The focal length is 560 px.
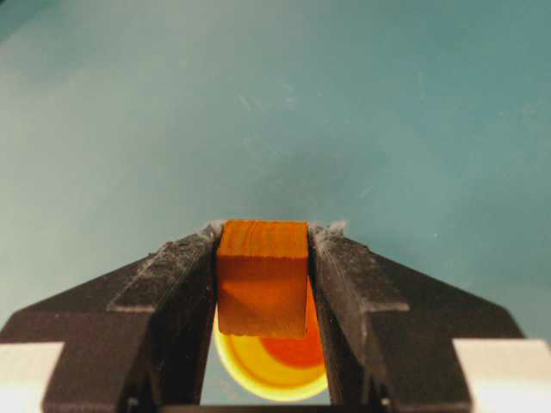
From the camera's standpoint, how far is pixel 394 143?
28.7 cm

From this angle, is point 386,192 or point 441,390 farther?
point 386,192

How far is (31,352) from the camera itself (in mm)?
80

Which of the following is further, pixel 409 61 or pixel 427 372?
pixel 409 61

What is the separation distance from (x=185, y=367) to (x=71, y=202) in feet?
0.706

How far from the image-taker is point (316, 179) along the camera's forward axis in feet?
0.951

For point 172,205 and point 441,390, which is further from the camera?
point 172,205

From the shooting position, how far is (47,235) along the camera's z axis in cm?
30.9

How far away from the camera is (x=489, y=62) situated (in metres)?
0.286

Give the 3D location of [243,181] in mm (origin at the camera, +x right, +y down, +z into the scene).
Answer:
(-15, -17, 296)

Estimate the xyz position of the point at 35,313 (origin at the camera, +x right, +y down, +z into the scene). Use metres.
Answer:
(-0.037, 0.016, 0.089)

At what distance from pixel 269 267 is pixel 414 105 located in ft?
0.612

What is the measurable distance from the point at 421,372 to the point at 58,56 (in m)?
0.312

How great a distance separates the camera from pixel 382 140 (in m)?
0.288

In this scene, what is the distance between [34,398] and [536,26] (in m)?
0.294

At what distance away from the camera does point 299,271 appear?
13.2 centimetres

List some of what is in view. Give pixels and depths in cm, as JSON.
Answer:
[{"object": "small orange block", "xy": [263, 277], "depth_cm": 13.2}, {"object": "orange-yellow cup", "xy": [274, 369], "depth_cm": 23.1}]

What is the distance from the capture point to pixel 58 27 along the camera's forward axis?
331 millimetres
